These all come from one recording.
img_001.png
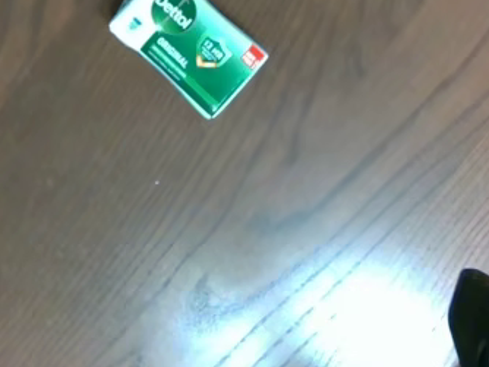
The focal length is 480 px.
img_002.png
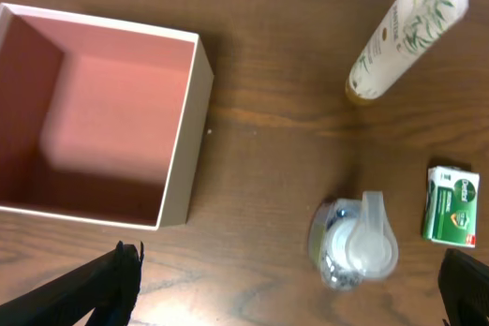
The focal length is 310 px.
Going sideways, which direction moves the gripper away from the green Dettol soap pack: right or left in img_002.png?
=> left
